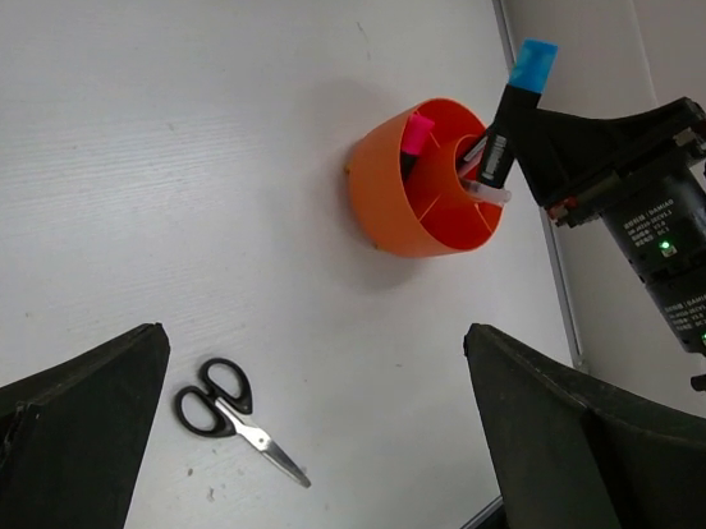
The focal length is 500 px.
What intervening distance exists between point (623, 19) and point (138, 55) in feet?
2.025

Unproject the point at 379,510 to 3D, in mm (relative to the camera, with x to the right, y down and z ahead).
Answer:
(27, 254, 507)

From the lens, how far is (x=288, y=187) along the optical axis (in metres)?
0.479

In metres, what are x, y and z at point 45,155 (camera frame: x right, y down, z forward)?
(-0.224, -0.080, 0.356)

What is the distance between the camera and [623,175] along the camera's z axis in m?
0.310

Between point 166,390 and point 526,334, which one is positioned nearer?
point 166,390

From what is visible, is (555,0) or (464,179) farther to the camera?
(555,0)

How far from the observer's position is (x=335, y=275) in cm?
50.2

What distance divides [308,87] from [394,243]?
17.9 cm

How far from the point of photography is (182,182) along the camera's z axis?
417mm

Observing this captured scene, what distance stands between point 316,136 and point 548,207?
0.252m

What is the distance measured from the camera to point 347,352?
0.502 m

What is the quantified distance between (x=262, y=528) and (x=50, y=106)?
38.3 centimetres

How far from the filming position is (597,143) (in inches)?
12.72

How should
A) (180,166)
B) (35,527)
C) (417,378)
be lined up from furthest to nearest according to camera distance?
(417,378) > (180,166) > (35,527)

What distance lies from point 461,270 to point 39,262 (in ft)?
1.467

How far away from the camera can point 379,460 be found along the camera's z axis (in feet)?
1.680

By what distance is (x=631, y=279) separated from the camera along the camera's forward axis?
0.743 metres

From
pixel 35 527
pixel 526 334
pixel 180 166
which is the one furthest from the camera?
pixel 526 334

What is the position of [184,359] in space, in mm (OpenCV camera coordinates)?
(-138, 78, 402)

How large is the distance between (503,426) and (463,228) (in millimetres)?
414

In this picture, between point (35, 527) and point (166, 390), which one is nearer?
point (35, 527)

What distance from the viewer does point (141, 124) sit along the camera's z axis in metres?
0.401
